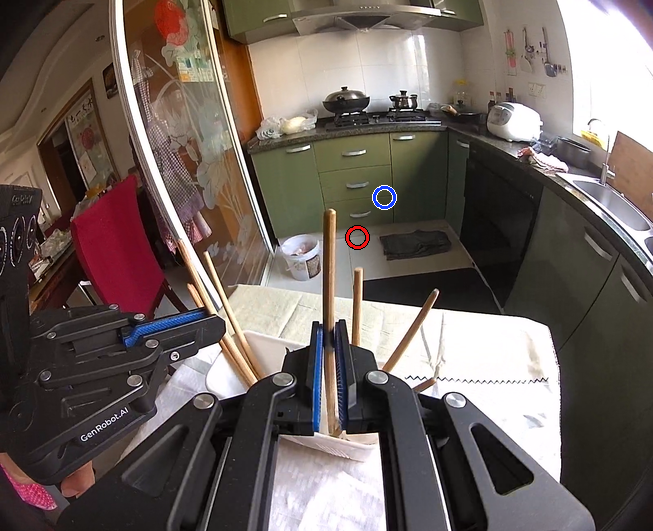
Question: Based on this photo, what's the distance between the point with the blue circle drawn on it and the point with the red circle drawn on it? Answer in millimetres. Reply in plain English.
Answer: About 369mm.

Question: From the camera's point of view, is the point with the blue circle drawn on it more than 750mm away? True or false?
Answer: true

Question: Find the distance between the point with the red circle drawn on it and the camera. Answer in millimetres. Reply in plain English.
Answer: Looks like 1839mm.

